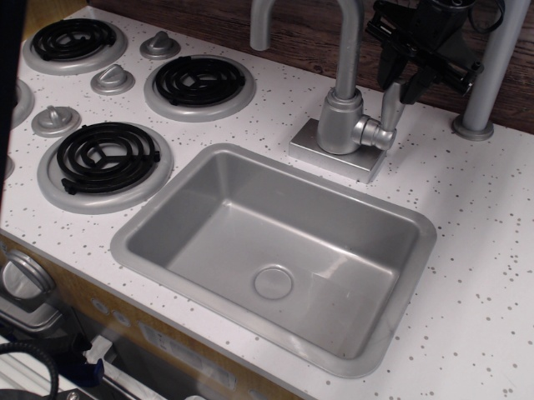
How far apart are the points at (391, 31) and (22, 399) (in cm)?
37.9
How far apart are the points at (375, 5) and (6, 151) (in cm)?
35.0
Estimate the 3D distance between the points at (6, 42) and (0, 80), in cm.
1.0
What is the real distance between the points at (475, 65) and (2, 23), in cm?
35.6
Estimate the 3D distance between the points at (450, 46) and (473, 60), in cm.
2.1
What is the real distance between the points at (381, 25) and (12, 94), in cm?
35.9
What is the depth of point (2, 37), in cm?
13.1
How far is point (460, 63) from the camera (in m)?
0.394
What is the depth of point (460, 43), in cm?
40.5
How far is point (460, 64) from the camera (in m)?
0.394
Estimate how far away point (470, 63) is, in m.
0.395
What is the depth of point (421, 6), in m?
0.380
